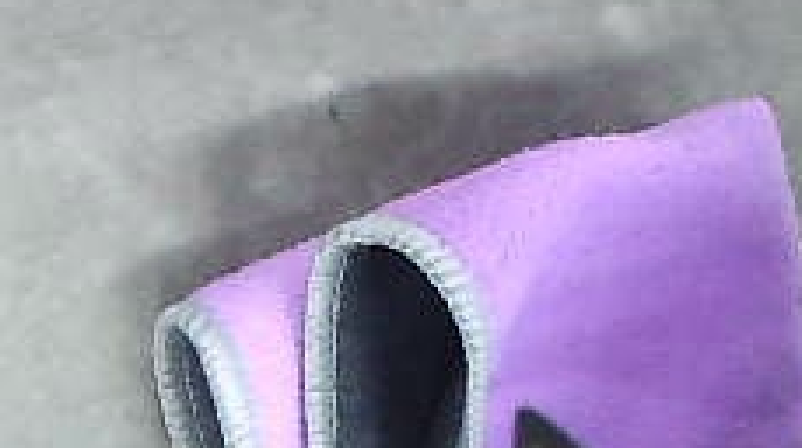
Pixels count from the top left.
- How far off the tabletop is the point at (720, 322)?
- 2.9 cm.
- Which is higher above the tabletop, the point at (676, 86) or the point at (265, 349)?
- The point at (265, 349).
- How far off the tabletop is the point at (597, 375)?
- 2.5 cm.
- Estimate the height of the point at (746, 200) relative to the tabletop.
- 3.3 cm.
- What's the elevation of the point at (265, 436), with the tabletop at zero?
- 2.5 cm.
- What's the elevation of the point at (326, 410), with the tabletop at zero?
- 2.7 cm.
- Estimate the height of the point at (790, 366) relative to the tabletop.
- 2.9 cm.
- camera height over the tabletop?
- 27.6 cm.
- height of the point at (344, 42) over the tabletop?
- 0.0 cm.
